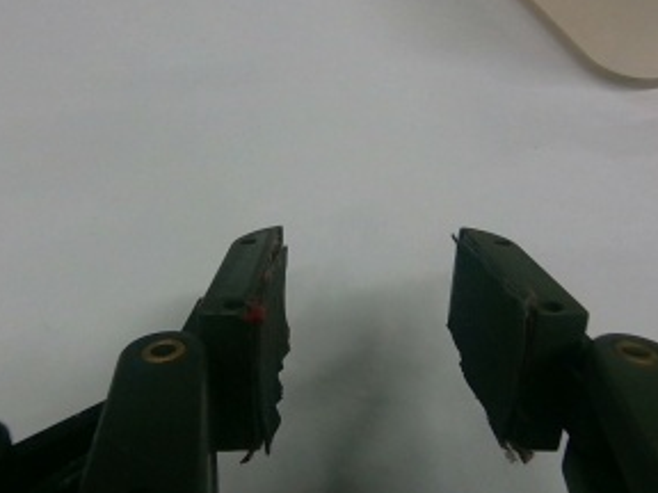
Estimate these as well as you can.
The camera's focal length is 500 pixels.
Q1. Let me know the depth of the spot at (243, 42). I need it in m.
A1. 0.212 meters

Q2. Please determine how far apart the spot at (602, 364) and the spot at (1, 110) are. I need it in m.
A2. 0.209 meters

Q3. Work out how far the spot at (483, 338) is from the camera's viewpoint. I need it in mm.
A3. 87 millimeters

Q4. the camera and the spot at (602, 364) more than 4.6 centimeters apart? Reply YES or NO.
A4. YES

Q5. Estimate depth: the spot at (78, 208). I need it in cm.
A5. 15.7 centimeters

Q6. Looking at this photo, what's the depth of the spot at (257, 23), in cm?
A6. 22.0 centimeters

